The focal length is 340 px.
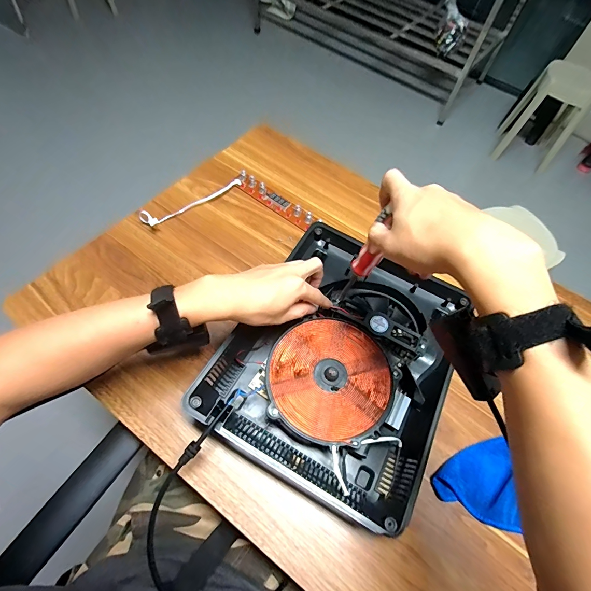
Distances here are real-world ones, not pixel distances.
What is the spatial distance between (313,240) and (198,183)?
0.851 ft

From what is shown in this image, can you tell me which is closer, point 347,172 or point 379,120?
point 347,172

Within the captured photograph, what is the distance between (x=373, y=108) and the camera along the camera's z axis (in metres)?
2.32

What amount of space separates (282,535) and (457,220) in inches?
14.68

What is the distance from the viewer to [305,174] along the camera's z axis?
689mm

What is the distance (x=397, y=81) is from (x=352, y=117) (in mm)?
344

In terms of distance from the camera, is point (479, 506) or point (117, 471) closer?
point (479, 506)

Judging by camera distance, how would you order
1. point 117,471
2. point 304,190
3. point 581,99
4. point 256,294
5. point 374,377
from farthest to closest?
1. point 581,99
2. point 304,190
3. point 117,471
4. point 374,377
5. point 256,294

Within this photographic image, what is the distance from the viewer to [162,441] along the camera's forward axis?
1.392 ft

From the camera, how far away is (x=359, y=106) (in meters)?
2.36

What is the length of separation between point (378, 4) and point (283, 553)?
2781mm

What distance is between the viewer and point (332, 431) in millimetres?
396

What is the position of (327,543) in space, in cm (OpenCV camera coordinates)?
(3.6, 27.6, 38.3)

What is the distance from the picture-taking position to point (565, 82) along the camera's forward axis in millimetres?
1745

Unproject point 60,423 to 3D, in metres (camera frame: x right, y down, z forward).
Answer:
(-0.381, 0.208, 0.558)

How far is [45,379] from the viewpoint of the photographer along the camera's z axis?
31.3 centimetres

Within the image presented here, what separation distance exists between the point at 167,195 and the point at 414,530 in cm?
62.7

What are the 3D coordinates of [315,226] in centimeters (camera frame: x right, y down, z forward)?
(3.2, -11.2, 55.7)

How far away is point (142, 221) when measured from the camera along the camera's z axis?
57.4 centimetres

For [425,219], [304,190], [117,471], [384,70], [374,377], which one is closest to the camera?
[425,219]

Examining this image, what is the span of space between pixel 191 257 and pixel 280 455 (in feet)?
1.10

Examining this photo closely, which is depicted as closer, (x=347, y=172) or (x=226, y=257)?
(x=226, y=257)

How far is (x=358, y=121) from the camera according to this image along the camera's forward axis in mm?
2372
